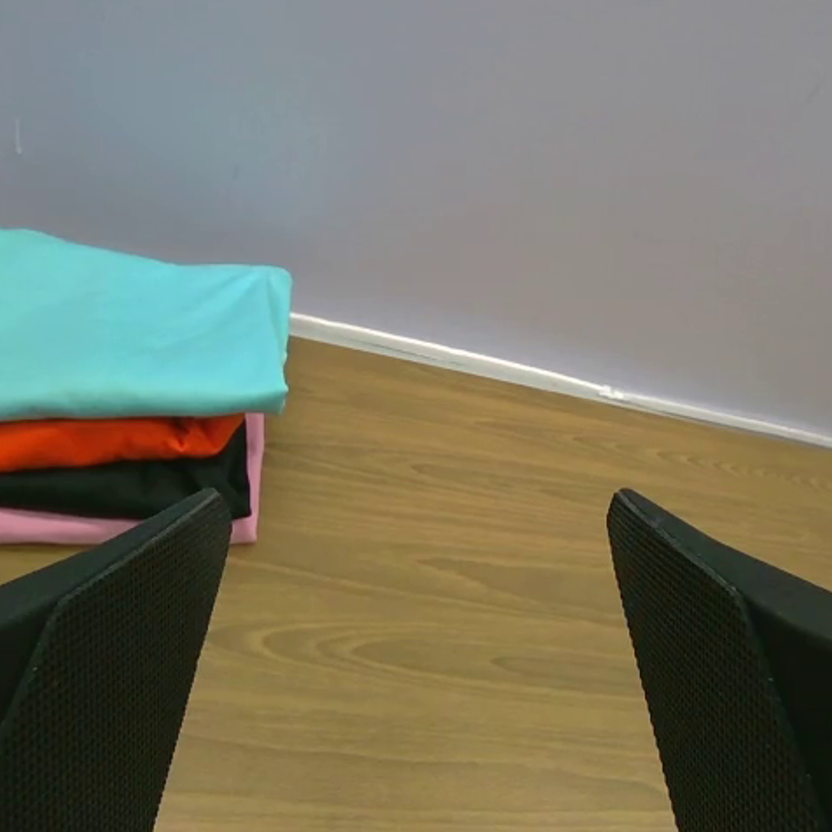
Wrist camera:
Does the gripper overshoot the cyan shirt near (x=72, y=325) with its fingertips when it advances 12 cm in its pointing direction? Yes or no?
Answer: No.
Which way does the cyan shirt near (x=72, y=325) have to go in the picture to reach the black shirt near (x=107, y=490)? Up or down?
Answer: Down.
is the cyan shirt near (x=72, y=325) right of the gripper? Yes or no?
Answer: No.
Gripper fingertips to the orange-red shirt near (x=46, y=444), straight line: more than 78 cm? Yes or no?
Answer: No.
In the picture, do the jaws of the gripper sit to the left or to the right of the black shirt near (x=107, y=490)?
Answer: Right.
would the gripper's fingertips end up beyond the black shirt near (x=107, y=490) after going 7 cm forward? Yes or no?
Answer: No.
